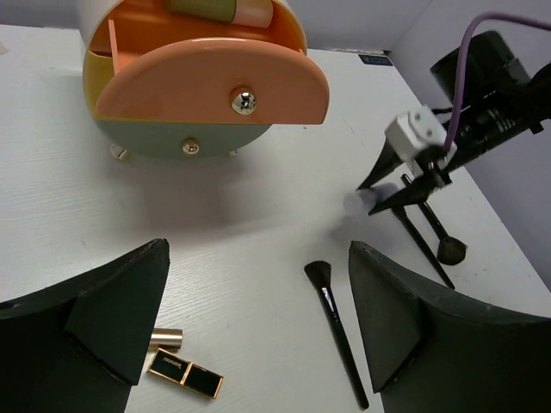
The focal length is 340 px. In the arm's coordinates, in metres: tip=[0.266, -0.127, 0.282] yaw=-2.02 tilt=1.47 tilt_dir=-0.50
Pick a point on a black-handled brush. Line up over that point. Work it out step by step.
Black-handled brush: at (318, 270)
Going straight down, the gripper lands at: (167, 349)
Error right in the image: about 0.190 m
Error up in the image: about 0.118 m
Image right, in the arm's axes = (cos(yaw), sin(yaw)) = (cos(-2.02), sin(-2.02)) = (-0.434, -0.901)
Image up, in the arm's axes = (-sin(yaw), cos(yaw)) = (0.901, -0.434)
Move = error right * image right + error up * image up = 0.190 * (-0.434, -0.901) + 0.118 * (0.901, -0.434) = (0.024, -0.222) m
New position = tip + move = (0.266, -0.127) + (0.024, -0.222) = (0.290, -0.349) m
Distance to move = sqrt(0.024^2 + (-0.222)^2) = 0.223 m
Lined up before moving (within 0.02 m)? 0.223 >= 0.02, so no
